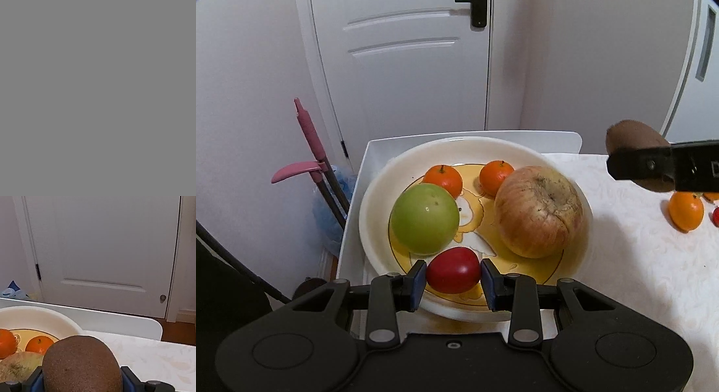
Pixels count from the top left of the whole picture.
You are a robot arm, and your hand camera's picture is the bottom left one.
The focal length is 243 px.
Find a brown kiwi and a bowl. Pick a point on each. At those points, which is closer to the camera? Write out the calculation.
Brown kiwi: at (83, 381), depth ≈ 11.2 cm
Bowl: at (52, 317), depth ≈ 31.6 cm
Comparison: 11.2 < 31.6
Answer: brown kiwi
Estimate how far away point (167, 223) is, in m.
1.026
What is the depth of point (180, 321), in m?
1.381
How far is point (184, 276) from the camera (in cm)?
118.5
